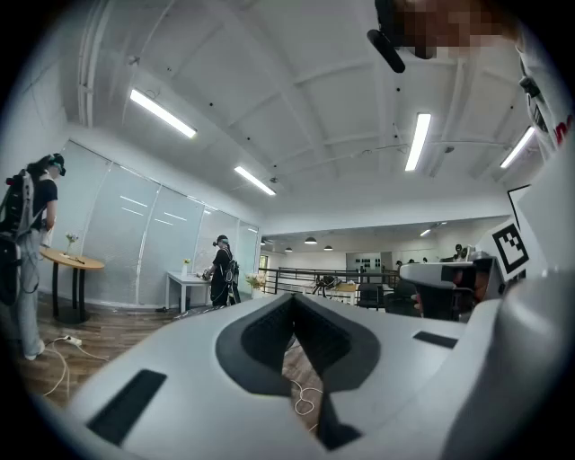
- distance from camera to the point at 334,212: 3.62 m.
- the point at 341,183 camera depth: 3.76 m.
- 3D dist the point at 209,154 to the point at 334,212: 3.63 m.
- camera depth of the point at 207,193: 3.06 m.
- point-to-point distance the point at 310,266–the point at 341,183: 3.04 m.
